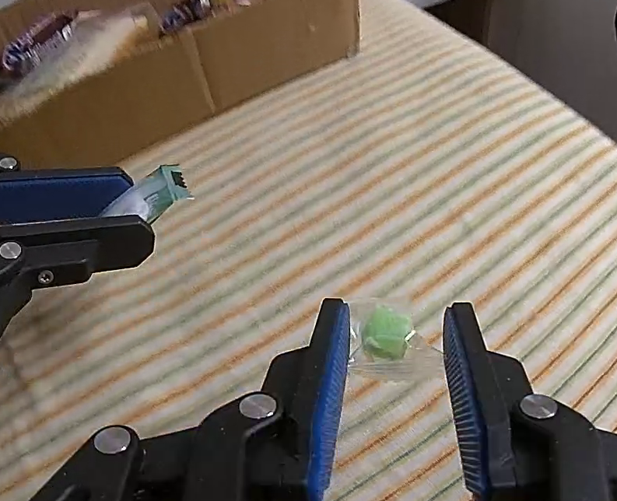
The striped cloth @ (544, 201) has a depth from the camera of 20.3 cm.
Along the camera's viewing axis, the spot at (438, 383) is 17.0 cm out.
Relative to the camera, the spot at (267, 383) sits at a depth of 9.4 cm.
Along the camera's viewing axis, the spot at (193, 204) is 23.2 cm out.
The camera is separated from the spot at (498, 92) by 24.4 cm.
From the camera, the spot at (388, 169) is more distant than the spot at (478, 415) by 14.8 cm.
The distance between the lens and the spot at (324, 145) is 24.1 cm.
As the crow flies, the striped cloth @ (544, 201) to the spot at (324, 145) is 11.3 cm.
